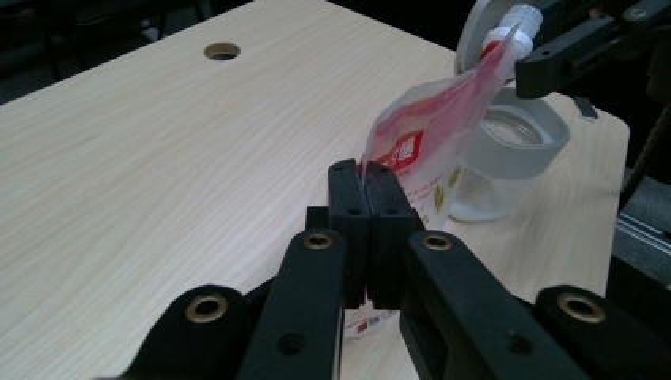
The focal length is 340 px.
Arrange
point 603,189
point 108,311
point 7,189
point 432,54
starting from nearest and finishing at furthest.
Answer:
point 108,311 < point 7,189 < point 603,189 < point 432,54

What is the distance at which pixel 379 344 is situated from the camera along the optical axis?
250 millimetres

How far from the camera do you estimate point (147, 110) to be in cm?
38.5

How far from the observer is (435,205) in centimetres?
15.3

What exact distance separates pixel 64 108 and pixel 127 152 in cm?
10.8

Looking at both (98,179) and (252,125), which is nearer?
(98,179)

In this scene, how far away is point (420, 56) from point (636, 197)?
1228 mm

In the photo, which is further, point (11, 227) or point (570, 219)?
point (570, 219)

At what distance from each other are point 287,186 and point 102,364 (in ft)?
0.639

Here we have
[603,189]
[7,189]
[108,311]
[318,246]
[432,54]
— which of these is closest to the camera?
[318,246]

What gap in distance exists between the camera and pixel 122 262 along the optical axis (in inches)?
10.58

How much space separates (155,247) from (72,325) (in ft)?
0.240

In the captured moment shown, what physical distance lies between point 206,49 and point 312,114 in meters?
0.202

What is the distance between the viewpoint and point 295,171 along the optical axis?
0.349m

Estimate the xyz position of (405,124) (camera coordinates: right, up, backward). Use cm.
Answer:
(2.1, 2.0, -10.4)

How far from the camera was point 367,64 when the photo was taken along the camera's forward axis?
494mm

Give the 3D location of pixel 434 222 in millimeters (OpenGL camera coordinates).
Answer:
(47, -15, -165)

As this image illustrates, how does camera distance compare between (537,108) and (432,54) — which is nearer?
(537,108)

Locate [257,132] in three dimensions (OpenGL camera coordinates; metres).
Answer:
(-0.087, 0.064, -0.380)

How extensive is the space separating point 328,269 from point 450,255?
0.080ft

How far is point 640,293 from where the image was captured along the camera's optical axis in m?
0.383

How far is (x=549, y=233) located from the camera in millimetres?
331

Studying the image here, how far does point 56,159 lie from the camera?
328mm
